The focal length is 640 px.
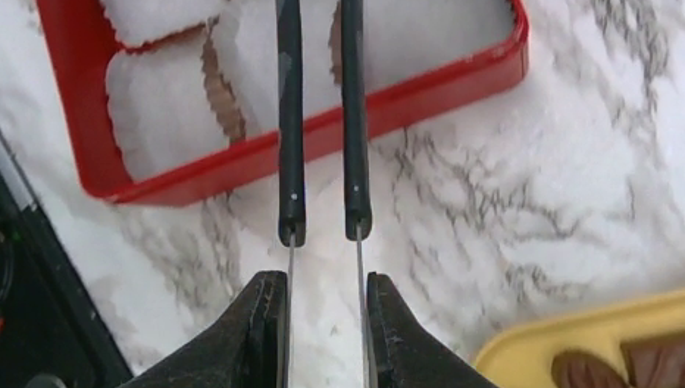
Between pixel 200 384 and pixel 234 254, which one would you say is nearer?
pixel 200 384

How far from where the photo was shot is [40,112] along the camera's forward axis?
1.197 ft

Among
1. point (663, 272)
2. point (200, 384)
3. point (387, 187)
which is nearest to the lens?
point (200, 384)

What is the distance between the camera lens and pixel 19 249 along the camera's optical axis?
358 mm

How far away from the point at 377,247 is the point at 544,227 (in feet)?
0.254

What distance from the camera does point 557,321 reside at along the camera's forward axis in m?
0.271

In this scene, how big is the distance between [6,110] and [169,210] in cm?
12.4

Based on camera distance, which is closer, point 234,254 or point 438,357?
point 438,357

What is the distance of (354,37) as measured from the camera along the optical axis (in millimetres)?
156

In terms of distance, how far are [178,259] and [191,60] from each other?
0.103 metres

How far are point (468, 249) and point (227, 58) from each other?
148mm

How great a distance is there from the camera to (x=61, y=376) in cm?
34.8

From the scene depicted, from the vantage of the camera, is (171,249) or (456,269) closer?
(456,269)

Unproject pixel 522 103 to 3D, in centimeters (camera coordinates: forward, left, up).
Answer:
(28.9, -8.2, 4.1)

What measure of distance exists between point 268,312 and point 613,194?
21.0cm

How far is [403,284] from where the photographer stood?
30.0cm

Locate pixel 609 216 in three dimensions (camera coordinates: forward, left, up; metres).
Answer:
(0.275, -0.116, -0.010)

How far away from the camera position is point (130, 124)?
12.91 inches

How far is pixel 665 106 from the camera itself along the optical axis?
10.68 inches

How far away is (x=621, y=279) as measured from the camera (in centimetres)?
27.3

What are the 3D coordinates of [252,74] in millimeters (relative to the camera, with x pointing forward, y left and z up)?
(317, 44, 59)

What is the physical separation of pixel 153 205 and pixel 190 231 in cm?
3.3

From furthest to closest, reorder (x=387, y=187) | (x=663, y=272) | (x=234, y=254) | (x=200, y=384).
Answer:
(x=234, y=254) > (x=387, y=187) > (x=663, y=272) > (x=200, y=384)
